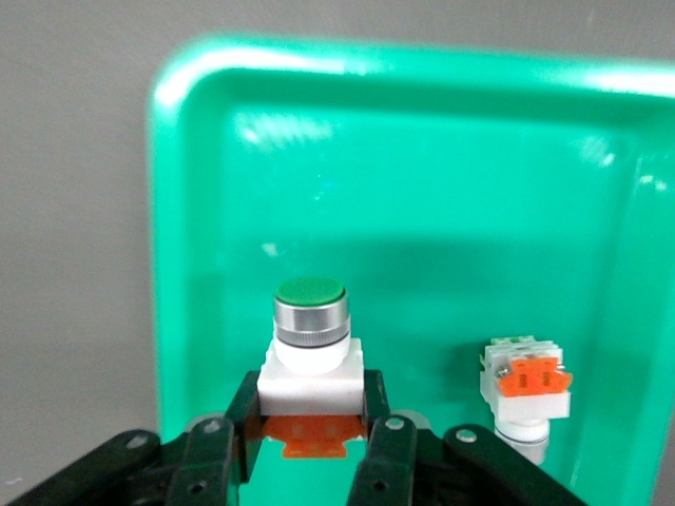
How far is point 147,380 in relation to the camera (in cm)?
23.5

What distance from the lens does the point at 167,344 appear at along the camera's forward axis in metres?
0.199

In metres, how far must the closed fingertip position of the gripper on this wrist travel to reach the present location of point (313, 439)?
0.018

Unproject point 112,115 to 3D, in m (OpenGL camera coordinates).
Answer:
(-0.115, 0.072, -0.205)

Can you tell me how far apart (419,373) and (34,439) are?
232 mm

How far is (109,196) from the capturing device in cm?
21.3

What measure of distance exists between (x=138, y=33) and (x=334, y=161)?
114 mm

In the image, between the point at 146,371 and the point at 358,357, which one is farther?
the point at 146,371

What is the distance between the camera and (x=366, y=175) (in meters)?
0.212

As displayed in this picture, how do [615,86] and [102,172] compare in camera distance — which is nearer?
[615,86]

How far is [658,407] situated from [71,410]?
0.324 m

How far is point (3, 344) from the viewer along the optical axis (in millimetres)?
230

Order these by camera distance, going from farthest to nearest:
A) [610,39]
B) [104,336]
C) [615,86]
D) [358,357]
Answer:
[104,336]
[610,39]
[615,86]
[358,357]

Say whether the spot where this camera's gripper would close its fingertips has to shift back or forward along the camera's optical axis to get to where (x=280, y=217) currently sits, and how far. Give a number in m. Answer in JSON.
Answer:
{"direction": "forward", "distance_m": 0.051}

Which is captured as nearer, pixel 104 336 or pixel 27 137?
pixel 27 137

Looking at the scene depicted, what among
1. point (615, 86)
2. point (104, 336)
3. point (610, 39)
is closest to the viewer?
point (615, 86)

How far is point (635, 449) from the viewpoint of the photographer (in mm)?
214

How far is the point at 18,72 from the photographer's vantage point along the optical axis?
20.1 cm

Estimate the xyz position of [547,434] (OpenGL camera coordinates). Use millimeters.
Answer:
(110, -95, -216)

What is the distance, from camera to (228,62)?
6.99 inches

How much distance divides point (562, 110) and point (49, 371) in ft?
1.015

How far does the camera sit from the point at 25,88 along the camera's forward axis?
20.2 centimetres

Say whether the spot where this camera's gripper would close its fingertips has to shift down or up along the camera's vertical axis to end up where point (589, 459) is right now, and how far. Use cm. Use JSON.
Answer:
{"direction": "down", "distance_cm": 5.5}

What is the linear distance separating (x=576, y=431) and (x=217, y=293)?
8.82 inches

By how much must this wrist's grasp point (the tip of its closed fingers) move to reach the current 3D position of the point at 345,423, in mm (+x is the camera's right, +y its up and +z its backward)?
(12, 3, 19)

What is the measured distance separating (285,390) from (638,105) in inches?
7.89

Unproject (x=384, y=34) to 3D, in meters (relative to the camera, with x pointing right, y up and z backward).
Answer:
(0.021, 0.109, -0.199)
